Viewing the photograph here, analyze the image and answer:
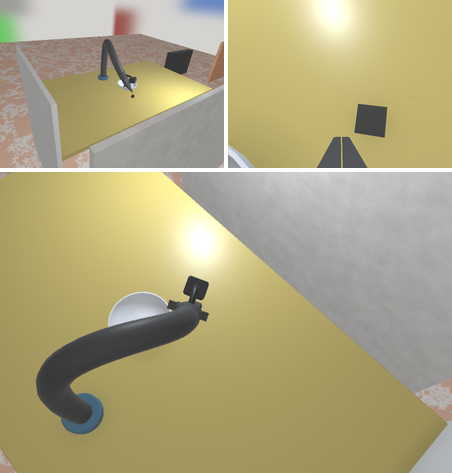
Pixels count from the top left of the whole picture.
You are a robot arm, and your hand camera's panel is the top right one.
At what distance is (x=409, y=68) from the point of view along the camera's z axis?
12.6cm

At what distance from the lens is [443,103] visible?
0.114 meters

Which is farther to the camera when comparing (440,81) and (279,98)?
(279,98)

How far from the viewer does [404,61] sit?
12.8cm

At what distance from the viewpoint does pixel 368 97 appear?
12.7 cm

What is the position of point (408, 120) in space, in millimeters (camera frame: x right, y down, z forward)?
(46, 25, 116)

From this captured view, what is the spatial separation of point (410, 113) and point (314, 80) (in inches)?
3.05

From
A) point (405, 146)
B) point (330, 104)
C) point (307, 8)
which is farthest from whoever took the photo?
point (307, 8)

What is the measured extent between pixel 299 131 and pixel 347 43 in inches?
3.22

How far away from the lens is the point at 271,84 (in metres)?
0.151

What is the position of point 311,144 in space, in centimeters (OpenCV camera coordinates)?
(-2.1, 4.5, 12.8)

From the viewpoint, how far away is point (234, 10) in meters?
0.191

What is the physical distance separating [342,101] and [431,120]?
2.44 inches

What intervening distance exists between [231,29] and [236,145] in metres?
0.121

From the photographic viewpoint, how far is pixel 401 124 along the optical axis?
0.117 m

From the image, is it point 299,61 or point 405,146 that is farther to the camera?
point 299,61

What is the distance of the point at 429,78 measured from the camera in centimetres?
12.1

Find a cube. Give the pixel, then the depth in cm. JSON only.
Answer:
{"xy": [371, 120], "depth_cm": 10.5}
